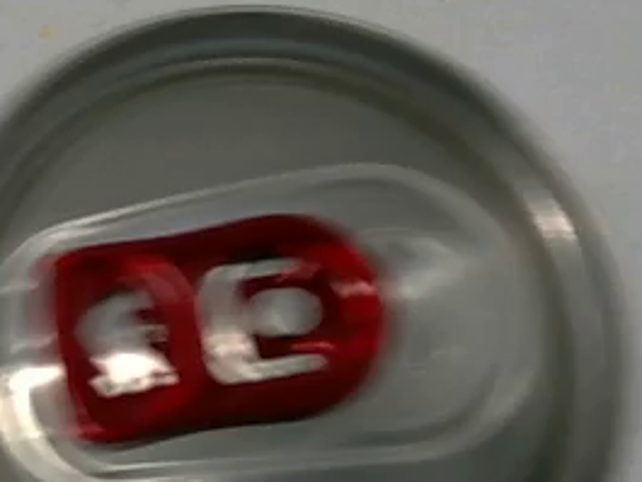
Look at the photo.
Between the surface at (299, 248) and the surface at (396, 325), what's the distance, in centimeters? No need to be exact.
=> Somewhere around 1cm.
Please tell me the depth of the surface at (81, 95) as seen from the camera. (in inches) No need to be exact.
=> Looks like 3in.
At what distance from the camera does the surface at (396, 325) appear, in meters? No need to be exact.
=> Somewhere near 0.07m.
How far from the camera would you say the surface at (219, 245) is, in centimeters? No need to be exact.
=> Close to 7cm.
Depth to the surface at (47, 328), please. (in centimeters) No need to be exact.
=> It's about 6cm away.
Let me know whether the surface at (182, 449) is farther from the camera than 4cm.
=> yep
